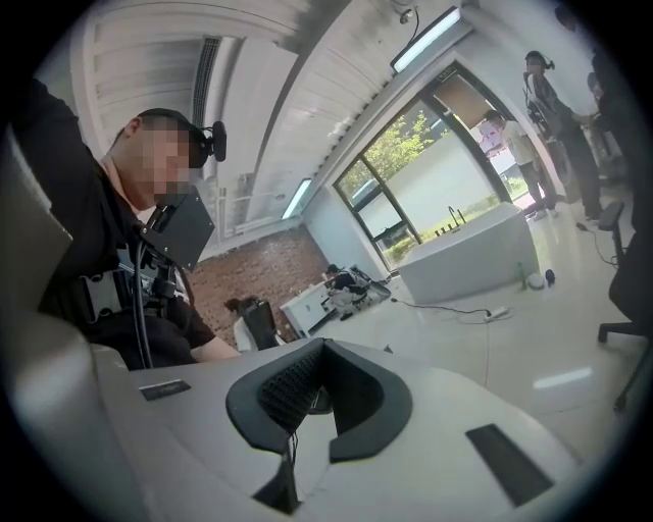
Input: What's the length of the vector from the spot at pixel (381, 211) to the spot at pixel (446, 347)?
a) 472 cm
b) 2059 cm
c) 4302 cm
d) 986 cm
Output: a
Input: What's the length of the vector from the spot at pixel (295, 133) to the spot at pixel (228, 175)?
a) 202 cm
b) 354 cm
Output: a
Input: What's the length of the vector from the spot at pixel (407, 158) to the spot at pixel (348, 202)?
a) 417 cm
b) 276 cm
Output: b
Input: Measured from the camera, is the spot at pixel (295, 133) farther than the spot at pixel (348, 202)?
a) No
b) Yes
Output: a
Input: Need depth of the spot at pixel (446, 347) from the camera.
a) 132 cm
b) 76 cm
c) 44 cm
d) 229 cm
Output: a
Input: Tell me the distance from the camera to the spot at pixel (407, 158).
a) 128 cm
b) 378 cm
c) 649 cm
d) 220 cm
Output: b
Input: The spot at pixel (232, 216) is it farther from camera than the spot at pixel (228, 175)?
a) Yes
b) No
Output: a
Input: What is the depth value of the spot at pixel (381, 211)?
a) 1095 cm
b) 2344 cm
c) 511 cm
Output: c
